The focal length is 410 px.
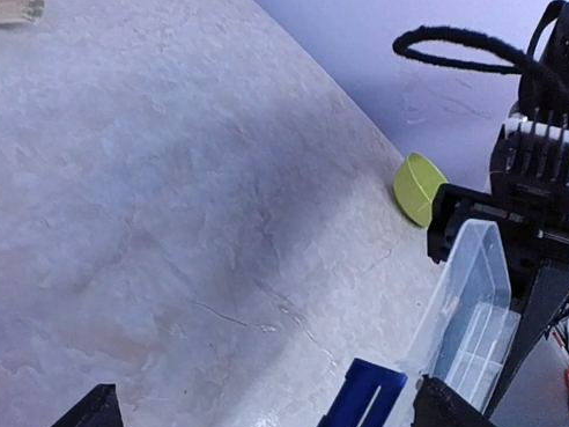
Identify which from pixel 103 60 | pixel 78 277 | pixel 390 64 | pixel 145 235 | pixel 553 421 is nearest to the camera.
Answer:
pixel 78 277

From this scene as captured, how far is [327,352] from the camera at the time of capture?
0.32 metres

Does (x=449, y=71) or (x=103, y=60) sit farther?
(x=449, y=71)

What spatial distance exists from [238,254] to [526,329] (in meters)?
0.22

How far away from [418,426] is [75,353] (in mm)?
189

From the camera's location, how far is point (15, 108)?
25.6 cm

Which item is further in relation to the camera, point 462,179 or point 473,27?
point 462,179

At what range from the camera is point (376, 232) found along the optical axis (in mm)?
470

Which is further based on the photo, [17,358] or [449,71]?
[449,71]

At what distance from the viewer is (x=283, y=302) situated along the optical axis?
322 mm

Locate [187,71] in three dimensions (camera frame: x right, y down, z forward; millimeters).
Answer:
(-104, -155, 419)

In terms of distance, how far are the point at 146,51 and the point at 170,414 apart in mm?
350

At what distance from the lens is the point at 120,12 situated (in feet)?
1.33

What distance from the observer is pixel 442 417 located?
0.08 m

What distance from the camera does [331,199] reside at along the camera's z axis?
449mm

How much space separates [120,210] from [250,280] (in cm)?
11.2

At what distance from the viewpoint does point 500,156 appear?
0.12m

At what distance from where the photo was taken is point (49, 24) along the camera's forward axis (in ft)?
1.06

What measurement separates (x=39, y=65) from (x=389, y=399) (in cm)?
35.4

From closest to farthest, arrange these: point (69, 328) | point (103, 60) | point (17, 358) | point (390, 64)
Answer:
point (17, 358), point (69, 328), point (103, 60), point (390, 64)

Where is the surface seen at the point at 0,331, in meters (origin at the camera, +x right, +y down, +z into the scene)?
(-0.153, 0.066, 0.178)

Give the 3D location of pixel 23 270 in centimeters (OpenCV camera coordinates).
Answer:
(-15.3, 3.5, 20.6)

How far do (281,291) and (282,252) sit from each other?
0.04 meters
